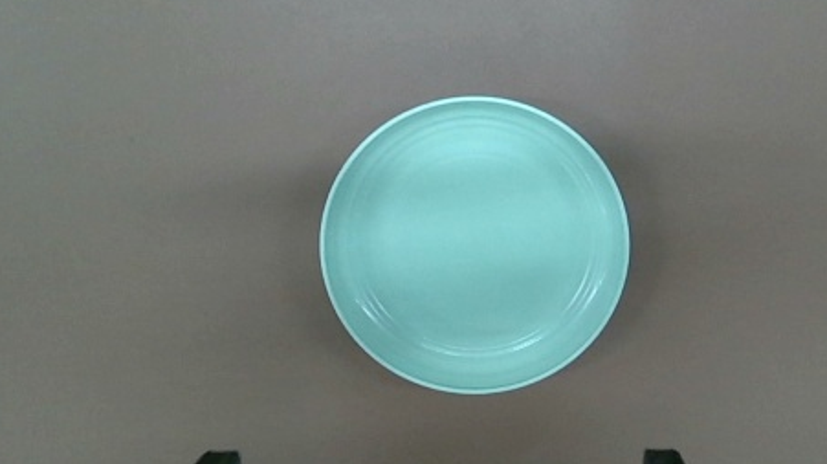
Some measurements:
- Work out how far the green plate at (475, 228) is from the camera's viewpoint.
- 47.3 centimeters
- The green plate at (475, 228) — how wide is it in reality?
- 19.7 centimeters
